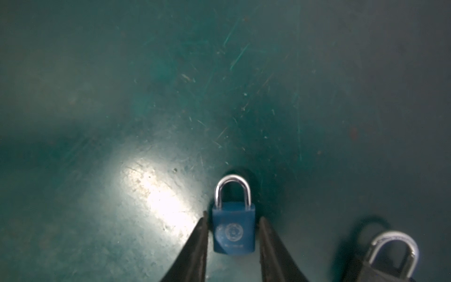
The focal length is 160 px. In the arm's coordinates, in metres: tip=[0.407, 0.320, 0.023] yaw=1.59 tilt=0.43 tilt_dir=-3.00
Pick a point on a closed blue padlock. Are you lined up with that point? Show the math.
Closed blue padlock: pixel (233, 232)
Where the gripper would land: (232, 226)
Error right in the image ≈ 0.000 m
Error up in the image ≈ -0.001 m
Image right, in the arm's axes = (cos(yaw), sin(yaw)) = (cos(1.59), sin(1.59)) = (-0.019, 1.000)
Image up, in the arm's axes = (-sin(yaw), cos(yaw)) = (-1.000, -0.019)
Move = error right × image right + error up × image up = 0.000 × (-0.019, 1.000) + (-0.001) × (-1.000, -0.019) = (0.001, 0.000) m
Target = tip + move = (0.407, 0.320) + (0.001, 0.000) = (0.408, 0.320) m
Length of the move = √(0.001² + 0.000²) = 0.001 m
Lined up (within 0.02 m)? 0.001 < 0.02, so yes
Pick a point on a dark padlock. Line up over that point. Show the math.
Dark padlock: pixel (381, 266)
Where the gripper would land: (232, 226)
Error right in the image ≈ 0.089 m
Error up in the image ≈ -0.023 m
Image right, in the arm's axes = (cos(yaw), sin(yaw)) = (cos(1.59), sin(1.59)) = (-0.019, 1.000)
Image up, in the arm's axes = (-sin(yaw), cos(yaw)) = (-1.000, -0.019)
Move = error right × image right + error up × image up = 0.089 × (-0.019, 1.000) + (-0.023) × (-1.000, -0.019) = (0.021, 0.089) m
Target = tip + move = (0.407, 0.320) + (0.021, 0.089) = (0.428, 0.409) m
Length of the move = √(0.021² + 0.089²) = 0.091 m
Already lined up (within 0.02 m)? 0.091 ≥ 0.02, so no
